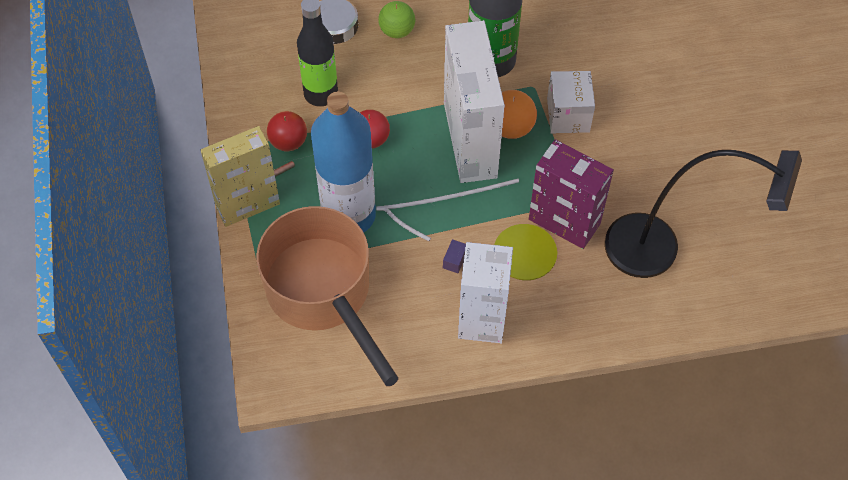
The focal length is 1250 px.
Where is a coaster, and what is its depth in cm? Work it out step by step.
Position in the image: (529, 251)
Edges: (515, 225), (541, 276)
Apparent size = √((541 - 515)² + (276 - 225)²) = 57 px
Physical size ≈ 9.7 cm
Distance = focal length × physical size / apparent size = 1250 × 9.7 / 57 = 212.7 cm
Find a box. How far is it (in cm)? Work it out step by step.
Position in the image: (473, 101)
Edges: (462, 23), (484, 179)
Apparent size = √((484 - 462)² + (179 - 23)²) = 158 px
Physical size ≈ 26.1 cm
Distance = focal length × physical size / apparent size = 1250 × 26.1 / 158 = 206.5 cm
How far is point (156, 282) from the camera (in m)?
2.474
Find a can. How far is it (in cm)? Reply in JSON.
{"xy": [339, 19], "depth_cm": 219.5}
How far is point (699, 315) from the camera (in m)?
1.945
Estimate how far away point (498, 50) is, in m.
2.110
